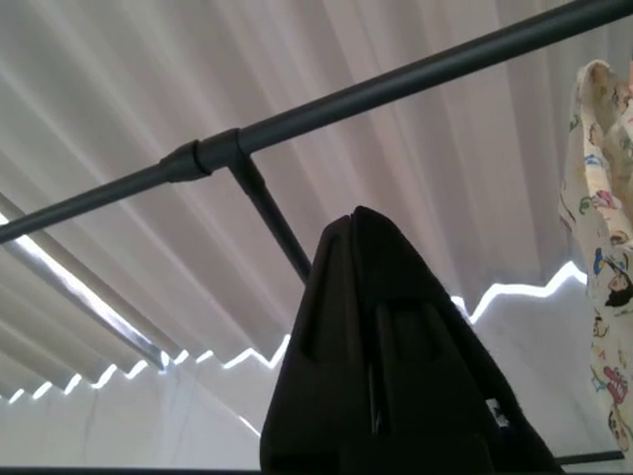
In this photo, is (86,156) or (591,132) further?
(86,156)

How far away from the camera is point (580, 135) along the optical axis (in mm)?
440

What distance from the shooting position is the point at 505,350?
1.301 metres

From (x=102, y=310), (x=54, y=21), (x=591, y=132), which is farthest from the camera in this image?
(x=102, y=310)

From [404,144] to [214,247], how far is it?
631 mm

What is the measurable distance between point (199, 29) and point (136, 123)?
29.0 cm

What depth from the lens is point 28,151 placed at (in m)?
1.083

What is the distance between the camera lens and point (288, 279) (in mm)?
1359

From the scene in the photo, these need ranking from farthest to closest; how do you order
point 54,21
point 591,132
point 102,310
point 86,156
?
point 102,310
point 86,156
point 54,21
point 591,132

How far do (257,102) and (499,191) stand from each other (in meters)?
0.637

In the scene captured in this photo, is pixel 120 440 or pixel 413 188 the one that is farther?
pixel 120 440

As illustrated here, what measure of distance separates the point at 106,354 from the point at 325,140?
1.407 meters

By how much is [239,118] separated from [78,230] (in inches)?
24.32

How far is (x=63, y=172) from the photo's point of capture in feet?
3.688

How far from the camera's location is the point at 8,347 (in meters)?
1.795

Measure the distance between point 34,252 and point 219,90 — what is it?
2.902 ft

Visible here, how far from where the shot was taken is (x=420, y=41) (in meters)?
0.841

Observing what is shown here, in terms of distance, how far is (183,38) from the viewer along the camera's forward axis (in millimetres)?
881

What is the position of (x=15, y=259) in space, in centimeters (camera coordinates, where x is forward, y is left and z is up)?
(138.1, 97.7, -7.0)

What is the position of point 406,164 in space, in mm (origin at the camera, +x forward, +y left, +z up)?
(1042, -220, 178)

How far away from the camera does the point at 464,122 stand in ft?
3.135

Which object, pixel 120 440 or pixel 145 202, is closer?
pixel 145 202

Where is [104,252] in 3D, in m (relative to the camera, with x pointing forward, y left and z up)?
(1.300, 0.642, -0.046)
